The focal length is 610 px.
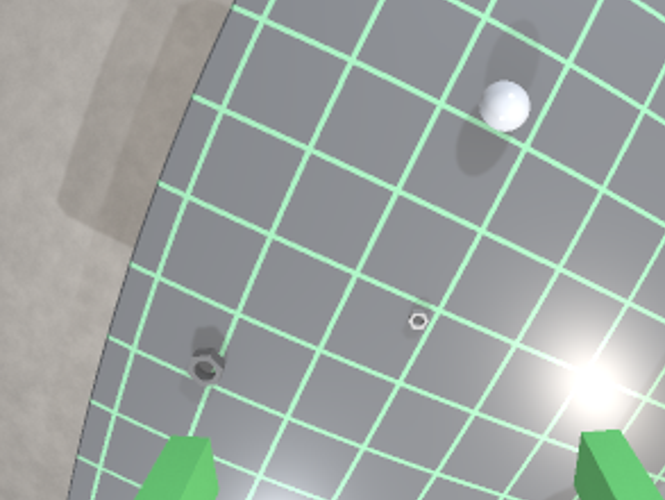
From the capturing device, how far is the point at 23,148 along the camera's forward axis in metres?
1.146

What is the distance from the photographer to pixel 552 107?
0.981 ft

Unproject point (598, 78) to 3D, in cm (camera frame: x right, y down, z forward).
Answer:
(13.9, -9.2, 29.3)

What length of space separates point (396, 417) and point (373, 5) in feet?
0.766

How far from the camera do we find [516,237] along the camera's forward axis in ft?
1.051

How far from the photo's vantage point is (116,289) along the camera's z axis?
1219 mm

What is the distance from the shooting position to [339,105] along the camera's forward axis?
0.307m

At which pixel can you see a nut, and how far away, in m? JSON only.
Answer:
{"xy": [212, 360], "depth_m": 0.341}

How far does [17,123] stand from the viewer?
1.133m

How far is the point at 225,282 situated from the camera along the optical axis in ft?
1.108

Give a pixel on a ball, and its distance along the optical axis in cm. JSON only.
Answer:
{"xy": [504, 105], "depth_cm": 27.7}

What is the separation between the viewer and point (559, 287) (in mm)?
327

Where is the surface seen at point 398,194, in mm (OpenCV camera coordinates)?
(34, -29, 318)
